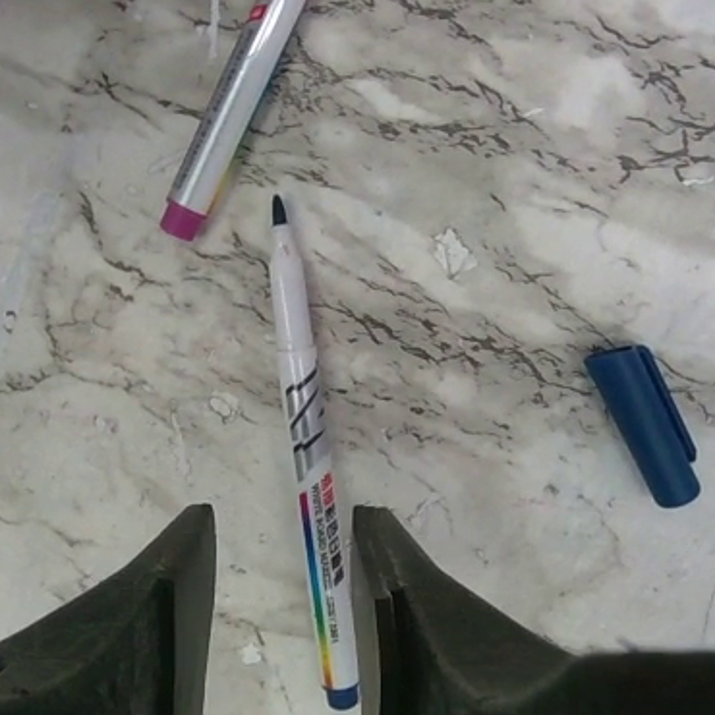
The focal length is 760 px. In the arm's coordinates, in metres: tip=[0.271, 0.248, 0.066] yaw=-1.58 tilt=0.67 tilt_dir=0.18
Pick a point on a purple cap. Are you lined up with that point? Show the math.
Purple cap: at (180, 223)
Going straight down, the gripper lands at: (312, 462)
Gap right in the picture ≈ -0.031 m
Gap up in the picture ≈ 0.058 m
Picture right, in the arm's axes = (cos(yaw), sin(yaw)) = (cos(-1.58), sin(-1.58)) = (-0.009, -1.000)
Picture up, in the arm's axes = (-sin(yaw), cos(yaw)) = (1.000, -0.009)
Move = gap right · picture right + gap up · picture up = -0.031 · (-0.009, -1.000) + 0.058 · (1.000, -0.009) = (0.058, 0.030) m
Target = tip + move = (0.271, 0.248) + (0.058, 0.030) = (0.329, 0.278) m
Length of the move = √(0.058² + 0.030²) = 0.065 m
Lined up (within 0.02 m)? 0.065 ≥ 0.02, so no
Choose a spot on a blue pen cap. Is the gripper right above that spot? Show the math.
Blue pen cap: at (627, 373)
Going straight down, the gripper lands at: (312, 462)
Gap right in the picture ≈ 0.073 m
Gap up in the picture ≈ 0.024 m
Picture right, in the arm's axes = (cos(yaw), sin(yaw)) = (cos(-1.58), sin(-1.58)) = (-0.009, -1.000)
Picture up, in the arm's axes = (-sin(yaw), cos(yaw)) = (1.000, -0.009)
Move = gap right · picture right + gap up · picture up = 0.073 · (-0.009, -1.000) + 0.024 · (1.000, -0.009) = (0.023, -0.073) m
Target = tip + move = (0.271, 0.248) + (0.023, -0.073) = (0.294, 0.175) m
Length of the move = √(0.023² + (-0.073)²) = 0.077 m
Lined up (within 0.02 m)? 0.077 ≥ 0.02, so no
